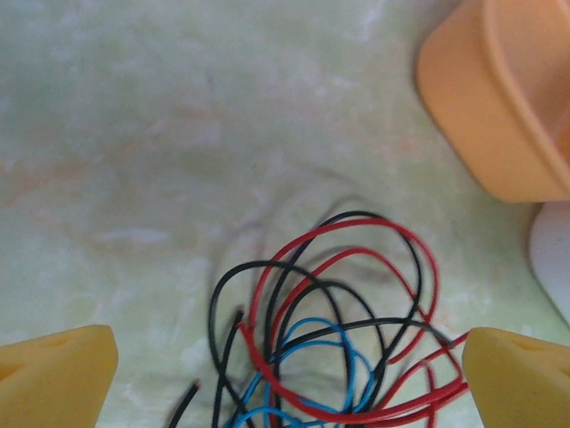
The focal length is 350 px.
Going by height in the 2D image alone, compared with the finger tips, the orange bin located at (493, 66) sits higher.
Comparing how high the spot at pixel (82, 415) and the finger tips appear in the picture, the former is lower.
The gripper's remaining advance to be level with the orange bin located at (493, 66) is 13.1 centimeters.
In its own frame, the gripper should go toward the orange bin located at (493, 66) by 10.6 centimeters right and 5.1 centimeters up.
